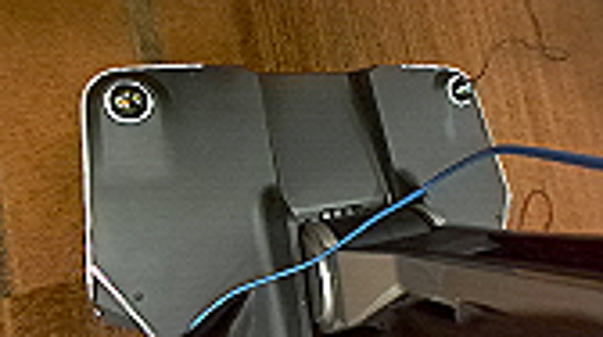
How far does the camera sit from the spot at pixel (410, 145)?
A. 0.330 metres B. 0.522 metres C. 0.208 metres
B
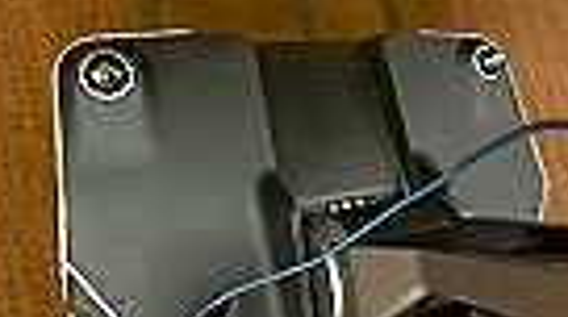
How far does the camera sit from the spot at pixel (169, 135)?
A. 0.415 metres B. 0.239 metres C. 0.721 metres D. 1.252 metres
A
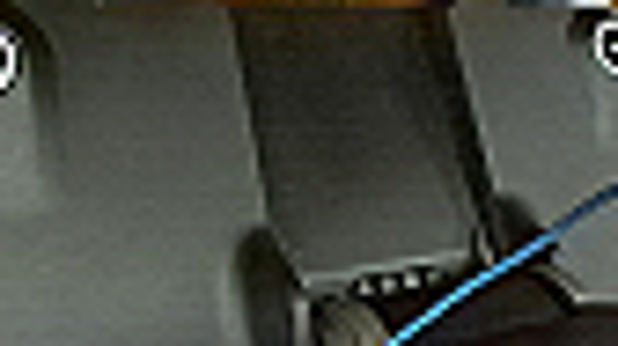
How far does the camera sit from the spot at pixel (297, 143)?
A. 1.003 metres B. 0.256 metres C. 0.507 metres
C
